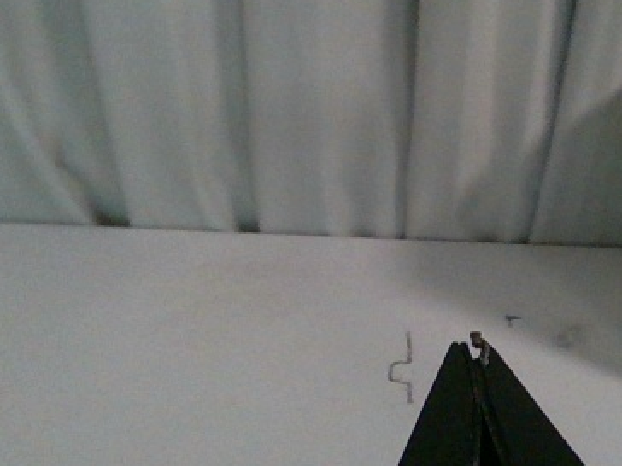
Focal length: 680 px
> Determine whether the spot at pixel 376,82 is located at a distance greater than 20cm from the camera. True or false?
True
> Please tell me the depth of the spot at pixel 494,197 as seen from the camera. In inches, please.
Depth: 22.5in.
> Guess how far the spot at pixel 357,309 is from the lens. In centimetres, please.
I'd say 53.9cm.
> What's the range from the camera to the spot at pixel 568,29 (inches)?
19.2in from the camera.
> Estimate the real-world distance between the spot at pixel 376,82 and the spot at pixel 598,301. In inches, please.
~9.8in
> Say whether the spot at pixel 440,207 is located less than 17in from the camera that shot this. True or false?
False
